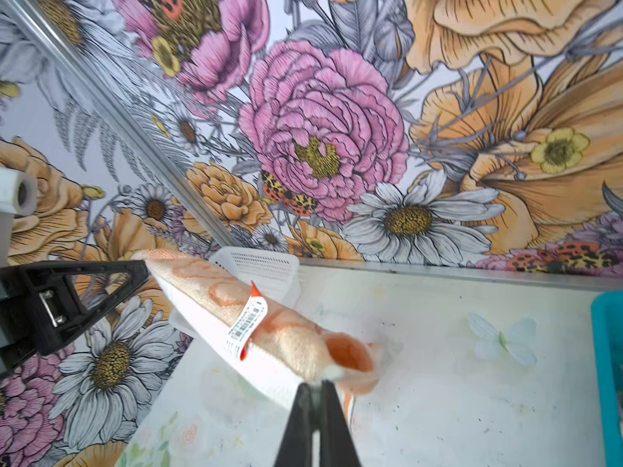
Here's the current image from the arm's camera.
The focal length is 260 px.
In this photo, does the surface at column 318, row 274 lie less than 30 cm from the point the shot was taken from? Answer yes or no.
No
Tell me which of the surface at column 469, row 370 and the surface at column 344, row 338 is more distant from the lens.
The surface at column 469, row 370
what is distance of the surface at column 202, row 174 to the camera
75.7 cm
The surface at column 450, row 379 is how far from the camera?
44.3 cm
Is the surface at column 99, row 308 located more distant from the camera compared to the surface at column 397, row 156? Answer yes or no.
No
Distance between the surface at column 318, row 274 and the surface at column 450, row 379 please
39.7 cm
